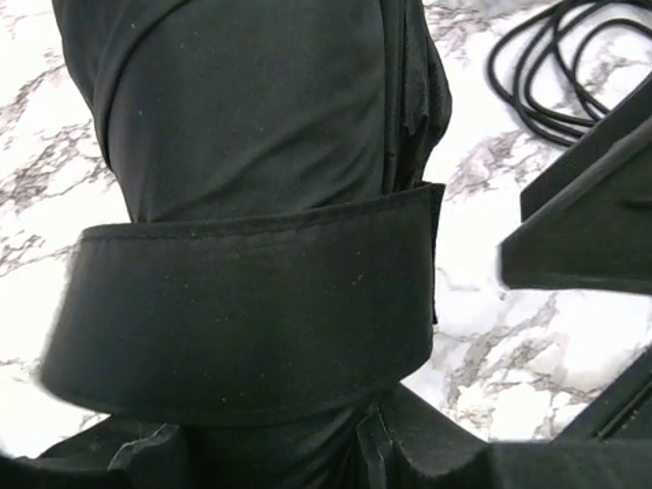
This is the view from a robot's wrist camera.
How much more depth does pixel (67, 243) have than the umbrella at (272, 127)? 12.3 in
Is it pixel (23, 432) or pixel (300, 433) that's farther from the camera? Pixel (23, 432)
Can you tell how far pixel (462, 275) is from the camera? 17.0 in
